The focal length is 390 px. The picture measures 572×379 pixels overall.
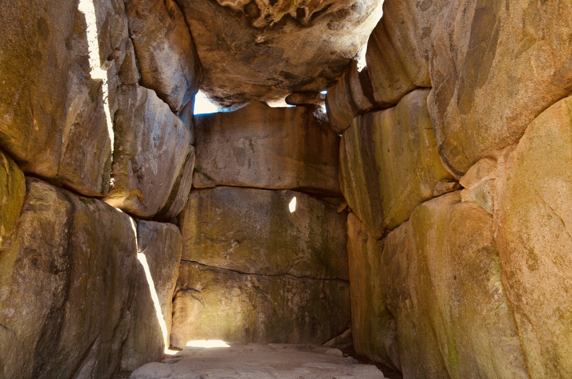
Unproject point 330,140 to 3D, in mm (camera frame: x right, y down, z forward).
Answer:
(827, -906, 7242)

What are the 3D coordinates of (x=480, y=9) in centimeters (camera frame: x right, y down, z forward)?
(146, -135, 294)

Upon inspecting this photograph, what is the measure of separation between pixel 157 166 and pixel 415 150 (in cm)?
313

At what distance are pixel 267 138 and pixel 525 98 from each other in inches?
194

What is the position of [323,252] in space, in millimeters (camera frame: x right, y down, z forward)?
(656, 1097, 6758)

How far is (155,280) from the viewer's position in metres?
4.90

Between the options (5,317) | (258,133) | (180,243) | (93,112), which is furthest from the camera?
(258,133)

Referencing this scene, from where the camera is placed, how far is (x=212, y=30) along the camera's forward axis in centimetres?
561

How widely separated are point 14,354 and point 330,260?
16.3 ft

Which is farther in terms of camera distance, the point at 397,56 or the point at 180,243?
the point at 180,243

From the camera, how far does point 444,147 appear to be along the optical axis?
3625 millimetres

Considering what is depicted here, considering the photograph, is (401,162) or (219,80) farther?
(219,80)

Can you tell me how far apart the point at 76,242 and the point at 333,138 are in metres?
5.04

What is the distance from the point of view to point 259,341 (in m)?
6.02

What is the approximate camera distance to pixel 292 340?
6.16 m

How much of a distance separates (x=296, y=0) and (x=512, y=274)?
416 centimetres

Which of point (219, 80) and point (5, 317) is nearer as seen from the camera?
point (5, 317)

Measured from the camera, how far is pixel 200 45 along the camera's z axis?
5875mm

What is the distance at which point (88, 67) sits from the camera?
335cm

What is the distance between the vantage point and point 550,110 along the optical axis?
232cm

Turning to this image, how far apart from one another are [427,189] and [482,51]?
5.61ft

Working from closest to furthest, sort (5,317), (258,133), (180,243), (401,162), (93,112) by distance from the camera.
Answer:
1. (5,317)
2. (93,112)
3. (401,162)
4. (180,243)
5. (258,133)

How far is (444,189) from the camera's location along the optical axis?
3.94m
